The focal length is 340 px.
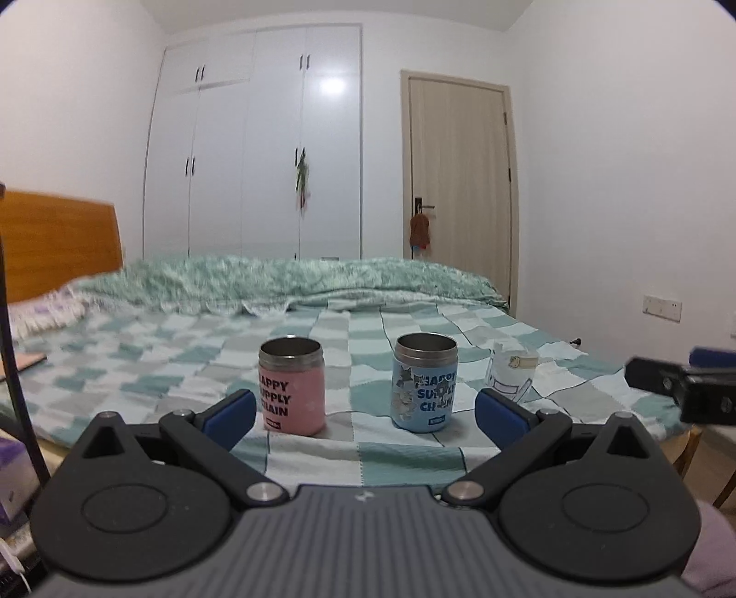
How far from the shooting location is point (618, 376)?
462mm

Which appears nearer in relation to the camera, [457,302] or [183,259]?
[457,302]

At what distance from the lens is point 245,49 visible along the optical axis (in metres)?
2.041

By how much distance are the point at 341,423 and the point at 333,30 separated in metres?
2.873

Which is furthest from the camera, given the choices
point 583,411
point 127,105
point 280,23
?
point 280,23

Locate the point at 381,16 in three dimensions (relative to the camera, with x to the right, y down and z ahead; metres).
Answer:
(0.118, -2.385, 2.077)

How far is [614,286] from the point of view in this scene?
147.7cm

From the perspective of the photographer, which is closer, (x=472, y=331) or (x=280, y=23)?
(x=472, y=331)

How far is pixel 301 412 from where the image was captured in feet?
1.249

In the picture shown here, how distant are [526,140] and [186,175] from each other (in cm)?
258.2

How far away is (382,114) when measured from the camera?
2228 mm

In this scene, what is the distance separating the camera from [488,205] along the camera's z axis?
2.393 metres

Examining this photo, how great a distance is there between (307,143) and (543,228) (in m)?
1.775

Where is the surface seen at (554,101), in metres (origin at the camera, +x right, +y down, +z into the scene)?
(1.261, -1.382, 1.763)

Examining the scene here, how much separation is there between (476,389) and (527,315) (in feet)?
7.070

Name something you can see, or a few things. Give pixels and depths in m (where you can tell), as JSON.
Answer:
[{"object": "clear glass cup", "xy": [509, 374]}, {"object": "bed", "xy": [138, 341], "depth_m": 0.756}, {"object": "pink cup", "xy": [292, 387], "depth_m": 0.370}, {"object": "blue cup", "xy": [426, 383], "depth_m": 0.384}]

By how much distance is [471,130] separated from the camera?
90.08 inches

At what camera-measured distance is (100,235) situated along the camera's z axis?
160.6cm
